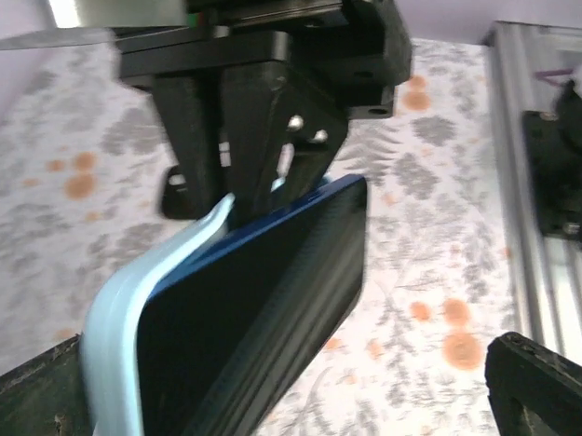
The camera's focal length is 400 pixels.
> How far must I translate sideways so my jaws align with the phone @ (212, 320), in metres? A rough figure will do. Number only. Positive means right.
-0.02
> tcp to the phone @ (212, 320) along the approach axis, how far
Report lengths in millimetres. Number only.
13
